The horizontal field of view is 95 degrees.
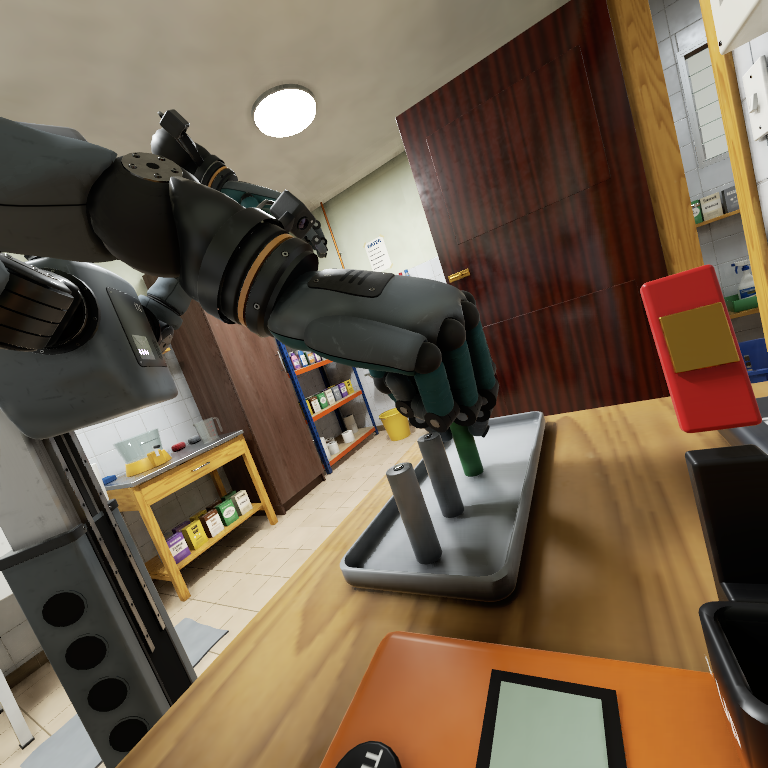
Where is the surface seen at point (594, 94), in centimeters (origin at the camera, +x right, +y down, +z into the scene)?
(88.6, -121.9, 147.2)

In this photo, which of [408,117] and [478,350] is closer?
[478,350]

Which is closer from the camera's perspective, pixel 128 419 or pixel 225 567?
pixel 225 567

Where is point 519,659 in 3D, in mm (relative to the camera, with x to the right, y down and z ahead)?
(36, 73, 93)

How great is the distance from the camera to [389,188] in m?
3.12

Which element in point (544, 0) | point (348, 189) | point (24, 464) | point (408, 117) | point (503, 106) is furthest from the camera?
point (348, 189)

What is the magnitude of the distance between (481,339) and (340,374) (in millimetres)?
3792

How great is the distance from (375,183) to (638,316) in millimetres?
2497

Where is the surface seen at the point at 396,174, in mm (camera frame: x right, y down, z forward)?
(109, -1831, 3055)

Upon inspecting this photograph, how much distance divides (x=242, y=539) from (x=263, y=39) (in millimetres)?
2745

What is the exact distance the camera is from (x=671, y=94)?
2163 millimetres

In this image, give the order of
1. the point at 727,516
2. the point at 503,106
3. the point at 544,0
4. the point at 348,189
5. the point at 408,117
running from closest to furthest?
the point at 727,516
the point at 503,106
the point at 408,117
the point at 544,0
the point at 348,189

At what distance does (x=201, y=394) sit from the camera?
2.58 metres

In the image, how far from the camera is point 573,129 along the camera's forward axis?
1525mm

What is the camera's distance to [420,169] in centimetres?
181.8

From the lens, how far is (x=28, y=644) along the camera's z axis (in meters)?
1.70

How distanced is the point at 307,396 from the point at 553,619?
3643 millimetres

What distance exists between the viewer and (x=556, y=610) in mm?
130

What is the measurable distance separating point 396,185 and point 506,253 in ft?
5.87

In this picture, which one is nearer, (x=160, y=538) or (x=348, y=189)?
(x=160, y=538)

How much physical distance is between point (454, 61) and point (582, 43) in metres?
0.95

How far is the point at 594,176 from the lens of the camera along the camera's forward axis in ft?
5.04

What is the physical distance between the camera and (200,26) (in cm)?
142.1
